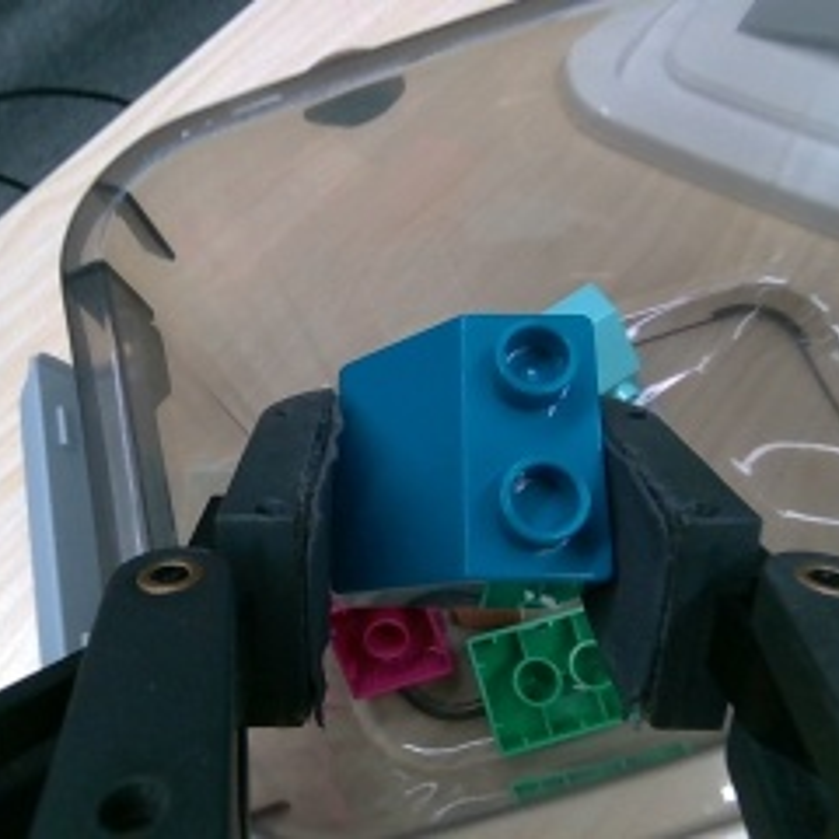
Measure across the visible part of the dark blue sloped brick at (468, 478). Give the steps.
Real size ≈ 3.3 cm
Opposite edges: (463, 316), (472, 592)
Apparent size = √((472 - 463)² + (592 - 316)²) = 276 px
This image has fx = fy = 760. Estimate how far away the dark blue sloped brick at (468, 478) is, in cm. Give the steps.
Distance = focal length × real size / apparent size = 760 × 3.3 / 276 = 9.1 cm
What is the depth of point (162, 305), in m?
0.184
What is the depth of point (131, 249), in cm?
17.3
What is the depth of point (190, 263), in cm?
19.2
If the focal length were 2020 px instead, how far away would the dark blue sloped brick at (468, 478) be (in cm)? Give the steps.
Distance = focal length × real size / apparent size = 2020 × 3.3 / 276 = 24.2 cm
